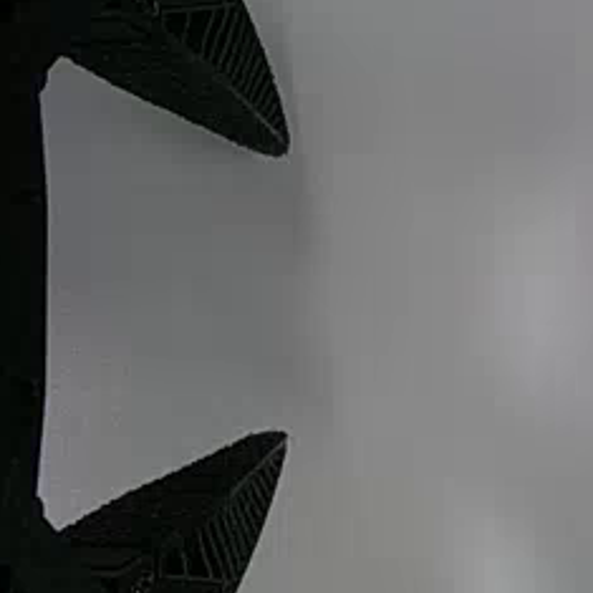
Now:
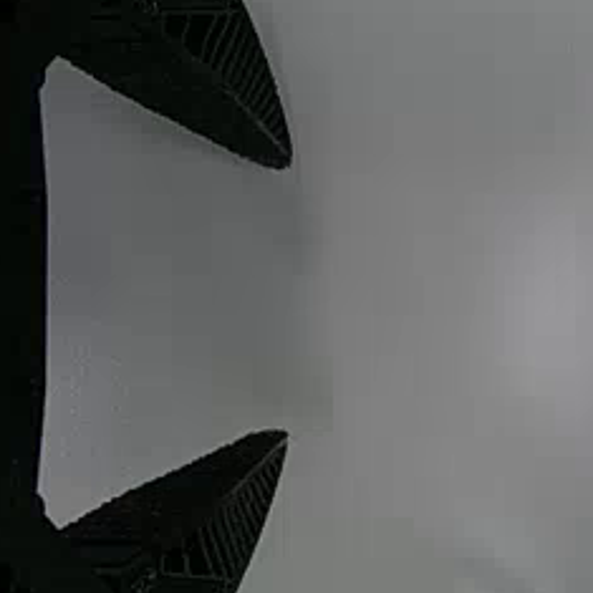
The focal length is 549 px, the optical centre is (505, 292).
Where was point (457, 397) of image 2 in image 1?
[384, 370]
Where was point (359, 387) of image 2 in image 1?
[267, 362]
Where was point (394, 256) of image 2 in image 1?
[285, 213]
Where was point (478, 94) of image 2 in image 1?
[358, 26]
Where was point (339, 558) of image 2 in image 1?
[274, 549]
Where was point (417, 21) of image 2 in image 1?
out of view
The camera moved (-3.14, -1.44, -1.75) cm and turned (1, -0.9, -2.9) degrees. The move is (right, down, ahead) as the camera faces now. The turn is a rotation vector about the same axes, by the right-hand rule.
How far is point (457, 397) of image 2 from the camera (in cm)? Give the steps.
Match in image 1: (384, 370)
Lens distortion: small
Corrected for the turn = (384, 370) rotated by (-1, 0.9, 2.9) degrees = (389, 374)
Parallax in x = 389 - 457 = -68 px
Pixels from centre = 389 - 505 = -116 px
Depth = (focal length · move right - pixels from centre · move ahead) / parallax = (549 · (-3.14) - (-116) · (-1.75)) / (-68) = (-1723.86 - 203) / (-68) = -1926.86 / (-68) = 28.3 cm
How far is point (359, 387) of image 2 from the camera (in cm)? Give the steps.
Match in image 1: (267, 362)
Lens distortion: small
Corrected for the turn = (267, 362) rotated by (-1, 0.9, 2.9) degrees = (273, 359)
Parallax in x = 273 - 359 = -86 px
Pixels from centre = 273 - 505 = -232 px
Depth = (focal length · move right - pixels from centre · move ahead) / parallax = (549 · (-3.14) - (-232) · (-1.75)) / (-86) = (-1723.86 - 406) / (-86) = -2129.86 / (-86) = 24.8 cm
